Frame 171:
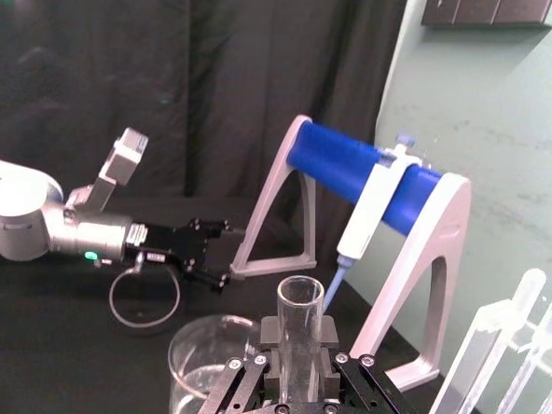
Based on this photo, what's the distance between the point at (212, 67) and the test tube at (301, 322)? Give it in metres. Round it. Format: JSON {"estimate_m": 0.80}
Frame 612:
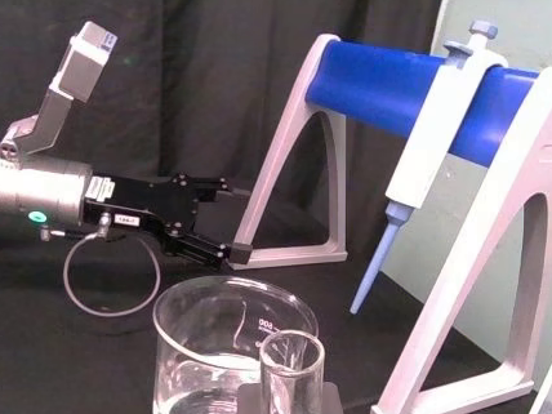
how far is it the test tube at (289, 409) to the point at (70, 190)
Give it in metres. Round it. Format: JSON {"estimate_m": 0.35}
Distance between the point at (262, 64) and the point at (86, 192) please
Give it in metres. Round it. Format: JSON {"estimate_m": 0.56}
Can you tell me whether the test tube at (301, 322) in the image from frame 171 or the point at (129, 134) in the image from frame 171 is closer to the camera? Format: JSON {"estimate": "test tube at (301, 322) in the image from frame 171"}
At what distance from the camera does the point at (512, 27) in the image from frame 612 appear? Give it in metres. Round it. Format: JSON {"estimate_m": 0.85}
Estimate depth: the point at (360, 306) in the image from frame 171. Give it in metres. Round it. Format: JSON {"estimate_m": 0.62}
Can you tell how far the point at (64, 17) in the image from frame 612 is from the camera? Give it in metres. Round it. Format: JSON {"estimate_m": 0.78}
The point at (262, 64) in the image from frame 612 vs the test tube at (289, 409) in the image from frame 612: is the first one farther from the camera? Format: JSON {"estimate": true}
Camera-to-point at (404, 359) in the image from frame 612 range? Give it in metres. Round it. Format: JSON {"estimate_m": 0.39}
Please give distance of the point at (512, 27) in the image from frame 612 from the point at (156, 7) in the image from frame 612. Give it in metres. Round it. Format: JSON {"estimate_m": 0.57}
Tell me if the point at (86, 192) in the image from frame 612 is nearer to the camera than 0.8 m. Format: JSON {"estimate": true}
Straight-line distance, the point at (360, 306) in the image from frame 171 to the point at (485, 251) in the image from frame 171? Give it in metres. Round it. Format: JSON {"estimate_m": 0.32}
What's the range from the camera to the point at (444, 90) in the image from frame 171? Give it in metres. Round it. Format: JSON {"estimate_m": 0.82}
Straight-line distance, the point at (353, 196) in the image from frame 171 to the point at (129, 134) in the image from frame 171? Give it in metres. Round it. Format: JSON {"estimate_m": 0.26}
